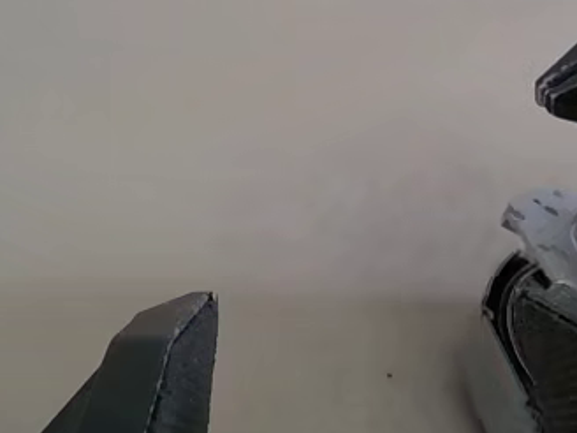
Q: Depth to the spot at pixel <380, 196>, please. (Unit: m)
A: 0.282 m or so.
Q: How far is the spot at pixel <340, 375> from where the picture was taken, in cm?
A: It's about 20.7 cm away.
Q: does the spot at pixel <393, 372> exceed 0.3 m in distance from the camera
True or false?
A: False.
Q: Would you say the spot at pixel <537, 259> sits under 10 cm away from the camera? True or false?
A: False.
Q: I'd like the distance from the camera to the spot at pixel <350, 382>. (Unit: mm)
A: Roughly 206 mm.
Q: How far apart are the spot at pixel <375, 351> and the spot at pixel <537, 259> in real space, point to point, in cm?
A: I get 6.4 cm.
